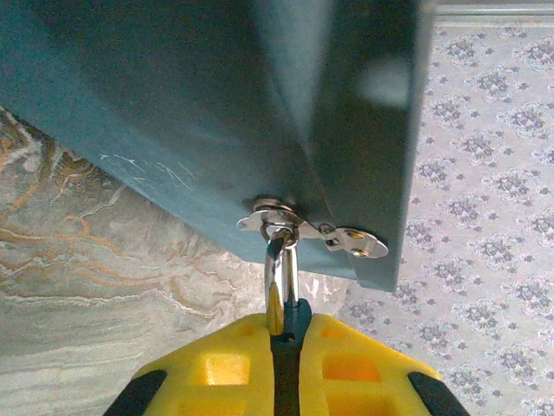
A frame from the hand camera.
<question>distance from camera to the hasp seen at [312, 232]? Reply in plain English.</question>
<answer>Looking through the camera, the hasp seen at [312, 232] is about 3.9in away.</answer>
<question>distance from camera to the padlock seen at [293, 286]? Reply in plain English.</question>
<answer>Looking through the camera, the padlock seen at [293, 286] is about 3.3in away.</answer>
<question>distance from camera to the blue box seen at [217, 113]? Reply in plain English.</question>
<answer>Looking through the camera, the blue box seen at [217, 113] is about 2.4in away.</answer>
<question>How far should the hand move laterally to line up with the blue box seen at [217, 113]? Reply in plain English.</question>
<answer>The side offset from the fingertips to the blue box seen at [217, 113] works out to 0.5in to the left.</answer>
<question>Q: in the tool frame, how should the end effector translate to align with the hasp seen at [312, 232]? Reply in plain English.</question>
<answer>To point right at the hasp seen at [312, 232], I need to shift 0.3in to the right and 0.9in up.</answer>
